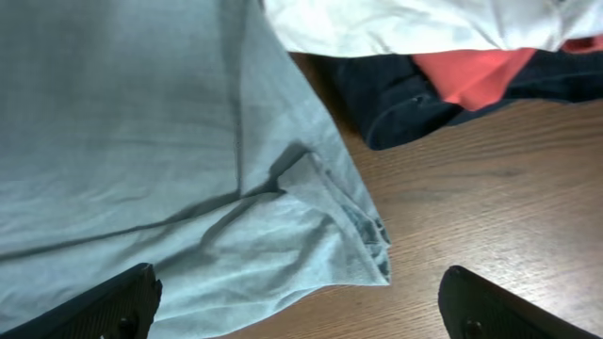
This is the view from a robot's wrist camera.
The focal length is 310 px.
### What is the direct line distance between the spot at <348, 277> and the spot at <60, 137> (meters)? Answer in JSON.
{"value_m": 0.230}

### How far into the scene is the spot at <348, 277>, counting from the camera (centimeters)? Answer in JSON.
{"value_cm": 21.2}

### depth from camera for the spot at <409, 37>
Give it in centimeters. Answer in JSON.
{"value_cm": 13.8}

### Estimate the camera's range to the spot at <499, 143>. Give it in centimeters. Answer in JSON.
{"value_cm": 20.0}

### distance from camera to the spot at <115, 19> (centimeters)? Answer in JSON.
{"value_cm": 21.2}

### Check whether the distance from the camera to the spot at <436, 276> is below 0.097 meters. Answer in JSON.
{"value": false}

